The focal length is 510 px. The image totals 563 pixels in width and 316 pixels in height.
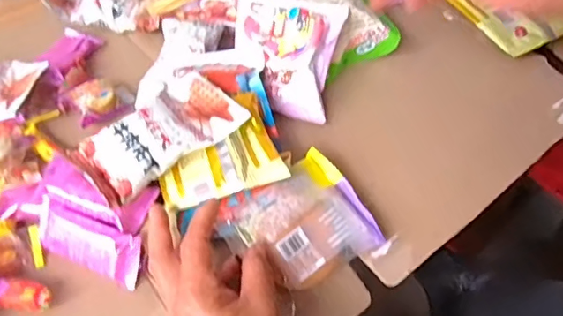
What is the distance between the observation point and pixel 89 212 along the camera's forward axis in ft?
1.343

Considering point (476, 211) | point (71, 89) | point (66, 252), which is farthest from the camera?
point (71, 89)

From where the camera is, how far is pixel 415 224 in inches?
17.63

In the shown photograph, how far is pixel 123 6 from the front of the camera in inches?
23.18

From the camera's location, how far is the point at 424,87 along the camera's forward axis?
0.552m

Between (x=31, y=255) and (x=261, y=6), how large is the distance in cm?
31.5

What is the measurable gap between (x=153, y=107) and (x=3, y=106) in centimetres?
16.9

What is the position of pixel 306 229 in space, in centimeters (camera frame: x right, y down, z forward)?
(2.0, 5.7, 40.3)

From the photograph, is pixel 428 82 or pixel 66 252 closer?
pixel 66 252

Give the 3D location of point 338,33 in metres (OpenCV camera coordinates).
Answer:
(0.057, -0.123, 0.507)

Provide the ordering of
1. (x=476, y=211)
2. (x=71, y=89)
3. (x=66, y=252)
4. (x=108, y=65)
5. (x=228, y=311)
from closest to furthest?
(x=228, y=311) → (x=66, y=252) → (x=476, y=211) → (x=71, y=89) → (x=108, y=65)

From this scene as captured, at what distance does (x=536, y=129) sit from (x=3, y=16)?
2.100 ft

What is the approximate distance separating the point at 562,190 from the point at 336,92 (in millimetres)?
566

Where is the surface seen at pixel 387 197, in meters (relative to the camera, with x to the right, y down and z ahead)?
(0.096, 0.035, 0.460)

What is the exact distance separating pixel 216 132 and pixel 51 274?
175mm

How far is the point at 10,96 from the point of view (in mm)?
495

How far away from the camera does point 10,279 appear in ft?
1.276

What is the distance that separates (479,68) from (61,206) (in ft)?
1.439

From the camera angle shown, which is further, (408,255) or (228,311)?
(408,255)

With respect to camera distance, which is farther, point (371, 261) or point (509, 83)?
point (509, 83)

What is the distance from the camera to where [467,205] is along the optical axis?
1.541 feet

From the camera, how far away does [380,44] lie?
0.551m

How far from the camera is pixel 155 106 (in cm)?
43.0
